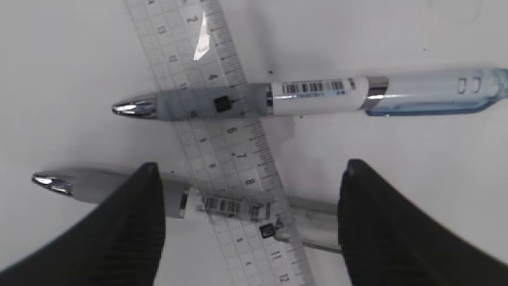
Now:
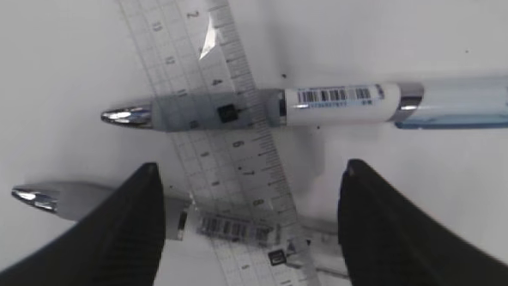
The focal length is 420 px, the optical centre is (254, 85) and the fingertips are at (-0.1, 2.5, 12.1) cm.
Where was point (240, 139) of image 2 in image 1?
[233, 126]
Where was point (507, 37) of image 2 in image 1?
[458, 36]
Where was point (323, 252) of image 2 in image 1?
[307, 226]
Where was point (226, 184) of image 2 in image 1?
[222, 166]
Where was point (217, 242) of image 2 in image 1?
[214, 218]
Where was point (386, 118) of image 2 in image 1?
[358, 107]
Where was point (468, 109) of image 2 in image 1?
[427, 97]
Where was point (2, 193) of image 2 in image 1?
[23, 179]
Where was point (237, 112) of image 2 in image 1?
[230, 102]
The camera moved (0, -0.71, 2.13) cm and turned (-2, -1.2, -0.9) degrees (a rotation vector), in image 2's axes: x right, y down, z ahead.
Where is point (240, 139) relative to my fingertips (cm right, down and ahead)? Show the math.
Same point in image 1: (233, 126)
Lens distortion: small
With the camera's turn undone = (233, 126) rotated by (2, 1.2, 0.9) degrees = (241, 111)
Disparity in y = 111 − 139 = -28 px
Pixels from centre = 111 − 85 = 26 px
Depth = (focal length × move down − pixels from centre × move ahead) ÷ disparity = (420 × (-0.71) − 26 × 2.13) ÷ (-28) = (-298.2 − 55.38) ÷ (-28) = -353.58 ÷ (-28) = 12.6 cm
Right of the camera = (x − centre x) × depth ÷ focal length = (240 − 254) × 12.6 ÷ 420 = -0.4 cm
Down from the camera = (y − centre y) × depth ÷ focal length = (139 − 85) × 12.6 ÷ 420 = 1.6 cm
Offset = (right, down, depth) − fingertips = (-0.4, 1.6, 12.6) − (-0.1, 2.5, 12.1) = (-0.3, -0.9, 0.5) cm
If I closed now, would that point be between the fingertips? maybe
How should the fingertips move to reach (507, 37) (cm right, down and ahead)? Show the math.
Same point in image 1: (458, 36)
Lens distortion: small
With the camera's turn undone = (458, 36) rotated by (2, 1.2, 0.9) degrees = (471, 24)
Disparity in x = 471 − 507 = -36 px
Pixels from centre = 471 − 254 = 217 px
Depth = (focal length × move right − pixels from centre × move ahead) ÷ disparity = (420 × 0 − 217 × 2.13) ÷ (-36) = (0 − 462.21) ÷ (-36) = -462.21 ÷ (-36) = 12.8 cm
Right of the camera = (x − centre x) × depth ÷ focal length = (507 − 254) × 12.8 ÷ 420 = 7.7 cm
Down from the camera = (y − centre y) × depth ÷ focal length = (37 − 85) × 12.8 ÷ 420 = -1.5 cm
Offset = (right, down, depth) − fingertips = (7.7, -1.5, 12.8) − (-0.1, 2.5, 12.1) = (7.8, -4.0, 0.7) cm
If I closed now, would that point be between the fingertips? no
